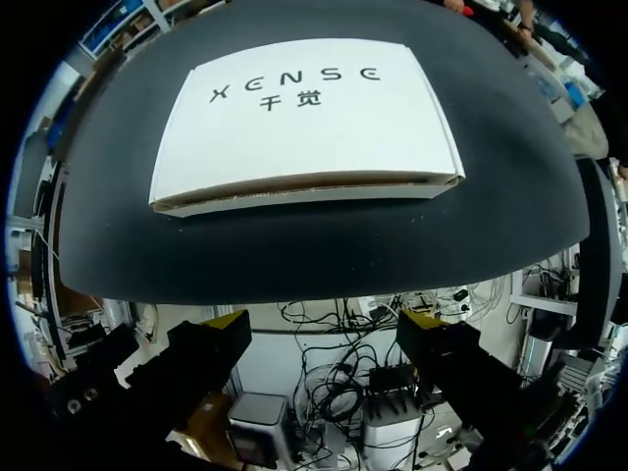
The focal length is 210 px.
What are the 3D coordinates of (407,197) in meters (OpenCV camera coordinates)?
(0.061, -0.032, 0.139)

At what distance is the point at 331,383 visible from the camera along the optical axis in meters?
0.739

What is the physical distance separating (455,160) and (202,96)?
18.4cm

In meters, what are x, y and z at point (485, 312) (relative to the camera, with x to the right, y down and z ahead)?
(0.908, 0.393, 0.845)

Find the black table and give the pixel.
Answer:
(510,177)

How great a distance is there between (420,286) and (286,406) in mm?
907

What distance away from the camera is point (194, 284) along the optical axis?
0.138 metres

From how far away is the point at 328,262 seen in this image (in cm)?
13.7

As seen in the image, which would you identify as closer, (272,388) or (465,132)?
(465,132)

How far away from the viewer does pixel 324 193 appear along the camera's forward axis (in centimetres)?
11.9

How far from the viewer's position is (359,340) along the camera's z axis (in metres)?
0.771

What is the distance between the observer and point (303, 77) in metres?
0.106

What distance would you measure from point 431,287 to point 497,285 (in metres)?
1.189

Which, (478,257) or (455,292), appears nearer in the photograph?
(478,257)

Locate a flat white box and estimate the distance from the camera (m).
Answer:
(305,122), 0.103 m

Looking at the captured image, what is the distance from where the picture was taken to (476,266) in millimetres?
134

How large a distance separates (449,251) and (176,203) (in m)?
0.198

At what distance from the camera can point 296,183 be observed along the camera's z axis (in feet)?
0.355

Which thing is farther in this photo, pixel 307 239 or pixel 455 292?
pixel 455 292
